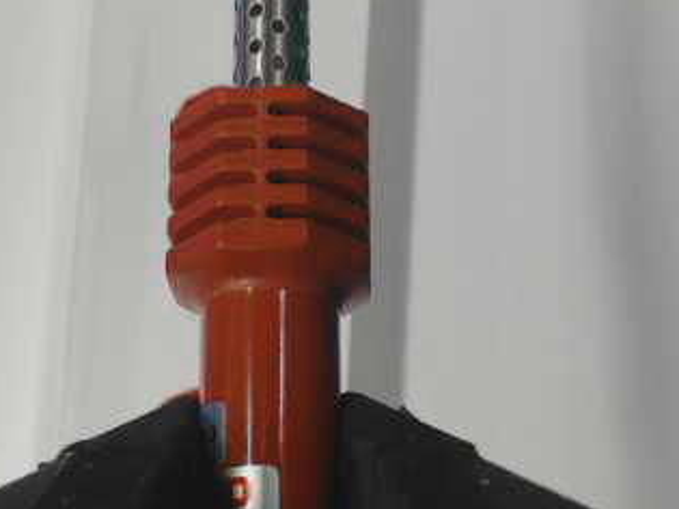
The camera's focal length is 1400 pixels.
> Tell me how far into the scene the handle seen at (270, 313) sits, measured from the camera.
About 15.4 centimeters
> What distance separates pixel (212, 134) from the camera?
About 15.8 centimeters
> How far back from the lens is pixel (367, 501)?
About 12.8 centimeters
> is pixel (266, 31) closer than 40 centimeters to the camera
Yes
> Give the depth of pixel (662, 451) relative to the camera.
About 29.9 centimeters
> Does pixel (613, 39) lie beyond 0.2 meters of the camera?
Yes
